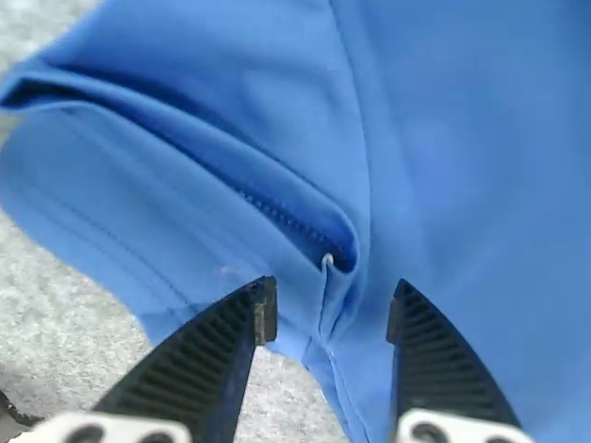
**Question:** Work out how far the surface at (x=146, y=121) is from the camera's viewpoint.
**Answer:** Maybe 123 millimeters.

**Question:** how far away is the surface at (x=476, y=41) from the camera in this shot
**Answer:** That's 109 millimeters.

**Question:** Tell me if the surface at (x=383, y=27) is beyond 200 millimeters from the camera.
**Answer:** no

**Question:** How big is the depth gap between the surface at (x=301, y=371) and the surface at (x=337, y=188)?
**Answer:** Close to 53 millimeters.

**Question:** Could you tell me how far apart the surface at (x=319, y=97) and the surface at (x=301, y=371) really are?
**Answer:** Straight line: 120 millimeters.

**Question:** What's the 3D distance the surface at (x=476, y=41) to the surface at (x=383, y=27)?
**Answer:** roughly 24 millimeters

**Question:** So how far away from us is the surface at (x=319, y=97) in this picture?
**Answer:** The camera is 117 millimeters from the surface at (x=319, y=97).

